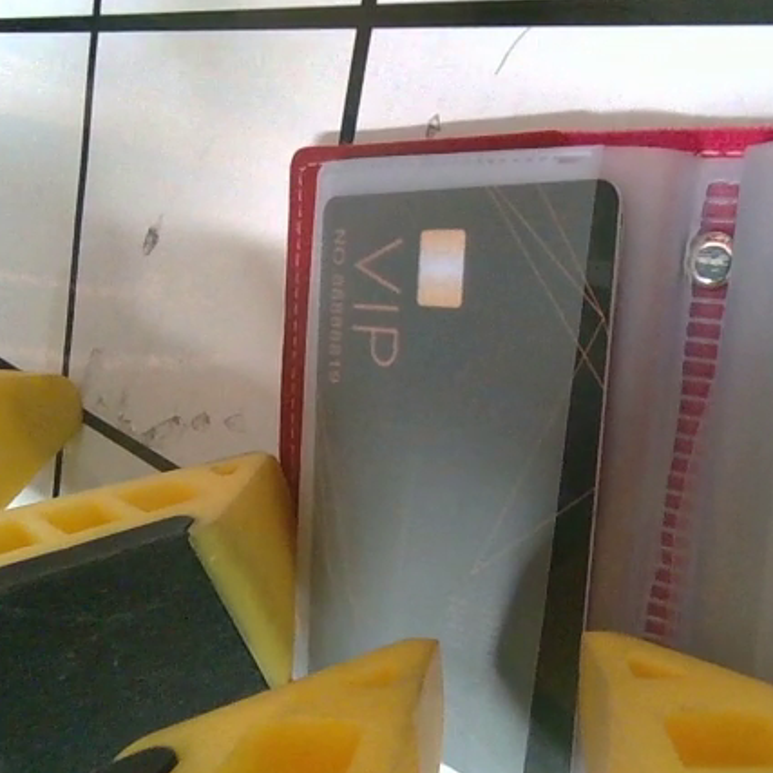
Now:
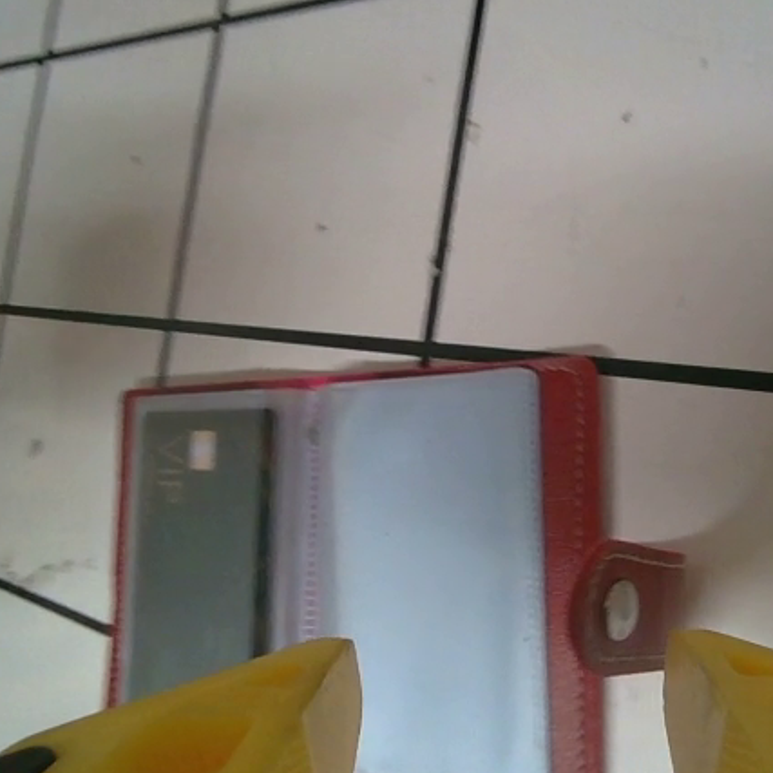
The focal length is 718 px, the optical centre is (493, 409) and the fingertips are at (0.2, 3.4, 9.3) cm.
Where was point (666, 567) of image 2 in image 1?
out of view
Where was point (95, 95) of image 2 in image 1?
out of view
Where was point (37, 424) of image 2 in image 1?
[152, 205]
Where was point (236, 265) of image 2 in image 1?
out of view
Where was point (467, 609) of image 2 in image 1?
out of view
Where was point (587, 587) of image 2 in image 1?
out of view
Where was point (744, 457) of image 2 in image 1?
out of view
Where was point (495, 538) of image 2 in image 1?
out of view
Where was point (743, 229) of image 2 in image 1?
out of view
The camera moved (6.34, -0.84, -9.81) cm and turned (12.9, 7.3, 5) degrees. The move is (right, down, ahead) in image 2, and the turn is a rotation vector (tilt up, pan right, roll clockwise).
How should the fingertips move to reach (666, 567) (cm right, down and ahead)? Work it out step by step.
Match in image 1: out of view, so can't triangulate
Depth ~ 14.2 cm
Right of the camera = (x - centre x) * depth / focal length = (666 - 493) * 14.2 / 718 = 3.4 cm
Down from the camera = (y - centre y) * depth / focal length = (567 - 409) * 14.2 / 718 = 3.1 cm
From the fingertips = (right, down, depth) - fingertips = (3.4, 3.1, 14.2) - (0.2, 3.4, 9.3) = (3.2, -0.3, 4.9) cm
Between the fingers? no
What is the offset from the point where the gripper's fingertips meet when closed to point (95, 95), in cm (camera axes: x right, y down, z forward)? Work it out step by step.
Match in image 1: out of view, so can't triangulate
Depth ~ 26.0 cm
Right of the camera ~ -14.6 cm
Down from the camera ~ -11.5 cm
From the fingertips = (right, down, depth) - fingertips = (-14.6, -11.5, 26.0) - (0.2, 3.4, 9.3) = (-14.8, -14.9, 16.7) cm
Between the fingers? no
